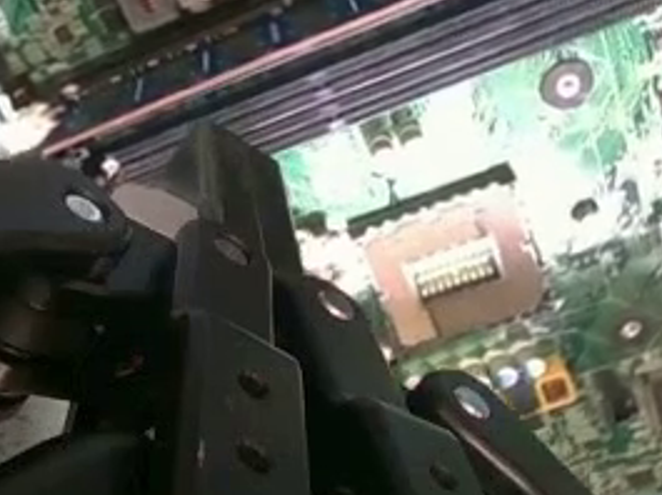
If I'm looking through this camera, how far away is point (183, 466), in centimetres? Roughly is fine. About 8 cm
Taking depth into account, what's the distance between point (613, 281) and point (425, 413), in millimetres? About 162 mm
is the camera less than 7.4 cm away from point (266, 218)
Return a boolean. False
